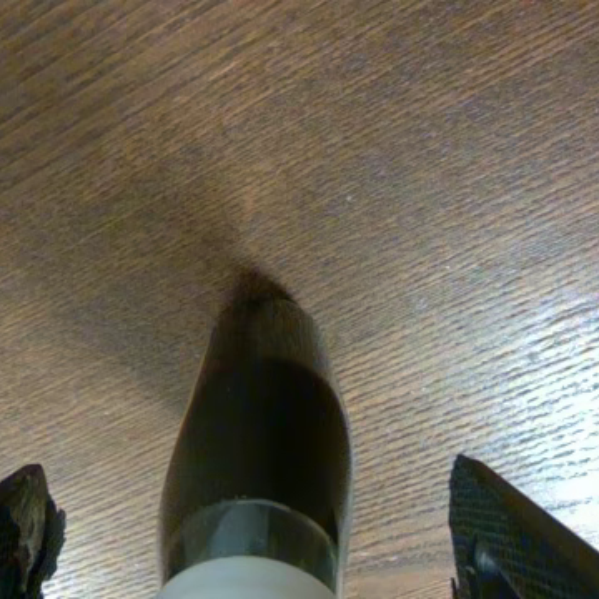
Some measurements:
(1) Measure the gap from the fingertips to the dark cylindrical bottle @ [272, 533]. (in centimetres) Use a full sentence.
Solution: The gap between the jaw tips and the dark cylindrical bottle @ [272, 533] is about 2.6 cm.
